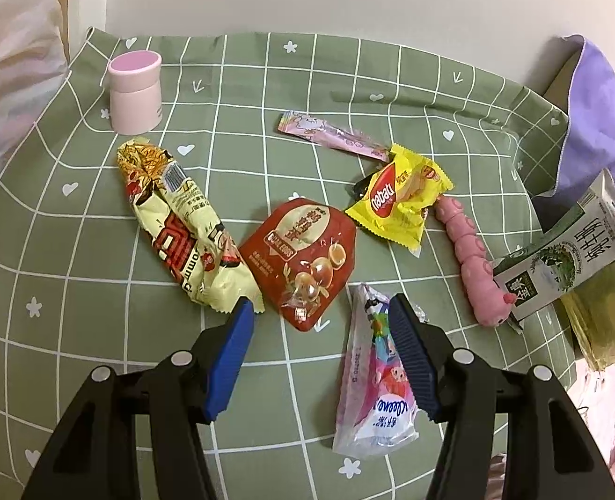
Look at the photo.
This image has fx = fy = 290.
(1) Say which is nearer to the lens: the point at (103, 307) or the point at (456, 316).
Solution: In the comparison between the point at (103, 307) and the point at (456, 316), the closer to the camera is the point at (103, 307).
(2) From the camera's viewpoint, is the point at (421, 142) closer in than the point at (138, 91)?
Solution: No.
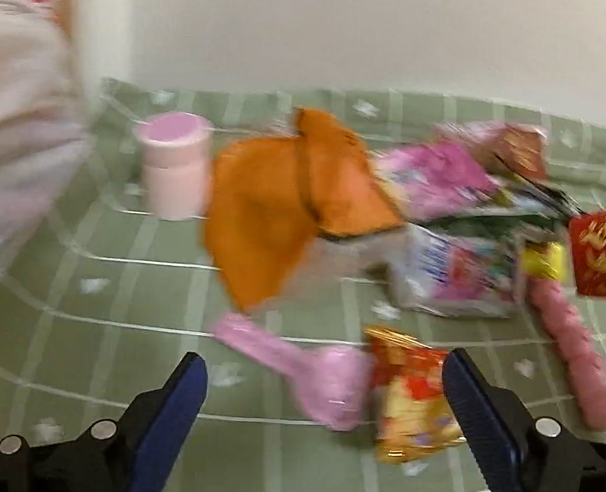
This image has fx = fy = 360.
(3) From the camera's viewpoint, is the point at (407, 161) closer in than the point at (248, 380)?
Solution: No.
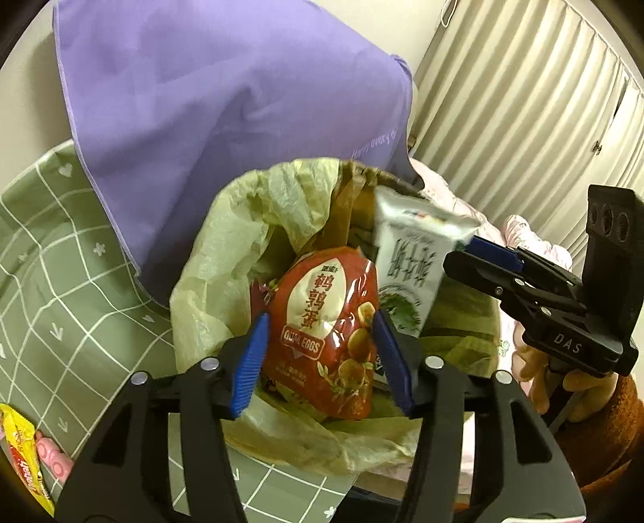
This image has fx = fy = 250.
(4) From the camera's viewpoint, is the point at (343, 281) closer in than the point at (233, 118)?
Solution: Yes.
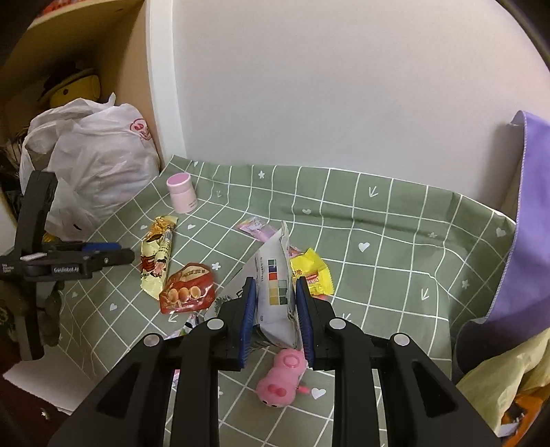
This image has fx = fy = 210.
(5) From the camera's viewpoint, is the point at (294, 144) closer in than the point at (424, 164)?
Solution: No.
